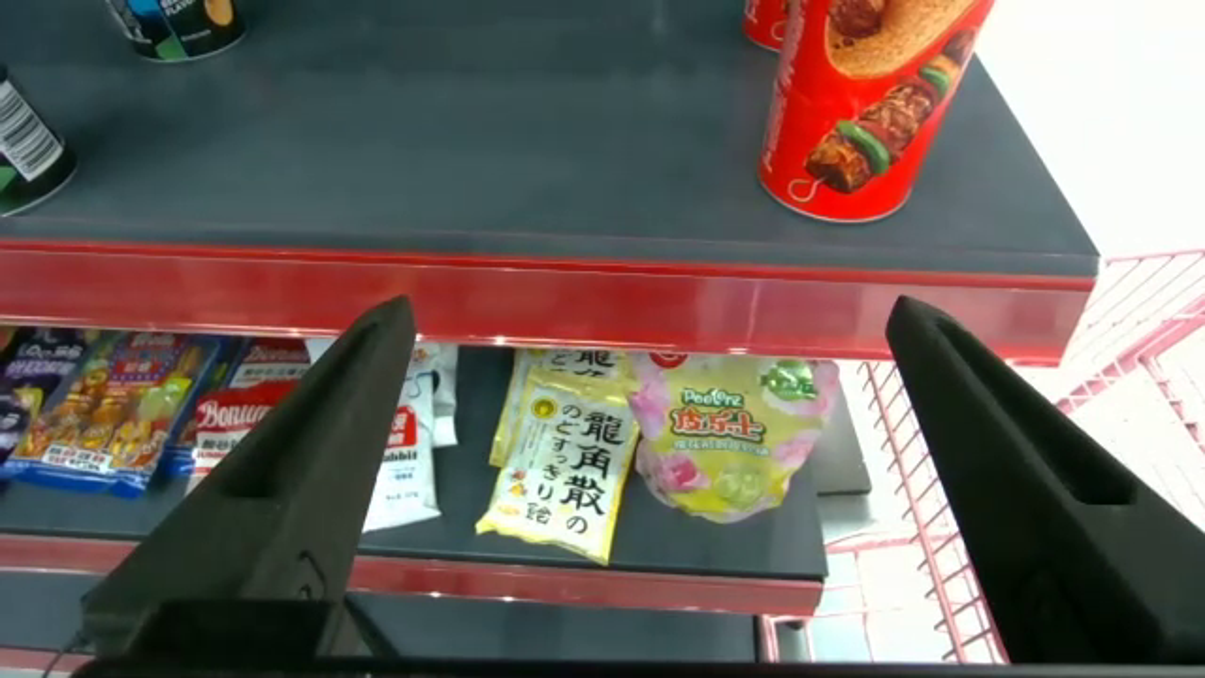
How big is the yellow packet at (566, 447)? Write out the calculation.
Actual size ≈ 17.5 cm
Opposite edges: (542, 543), (584, 380)
Size in the image = sqrt((584 - 542)^2 + (543 - 380)^2) = 168 px
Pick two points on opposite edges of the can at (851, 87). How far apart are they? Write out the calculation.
Actual size ≈ 6.2 cm
Opposite edges: (781, 58), (939, 124)
Size in the image = sqrt((939 - 781)^2 + (124 - 58)^2) = 171 px
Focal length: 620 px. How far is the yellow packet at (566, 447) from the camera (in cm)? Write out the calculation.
Depth = focal length * actual size / size in the image = 620 * 17.5 / 168 = 64.6 cm
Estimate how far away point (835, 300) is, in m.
0.248
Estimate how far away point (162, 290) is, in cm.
26.9
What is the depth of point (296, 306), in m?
0.267
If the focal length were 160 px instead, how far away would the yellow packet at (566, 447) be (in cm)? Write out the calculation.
Depth = focal length * actual size / size in the image = 160 * 17.5 / 168 = 16.7 cm
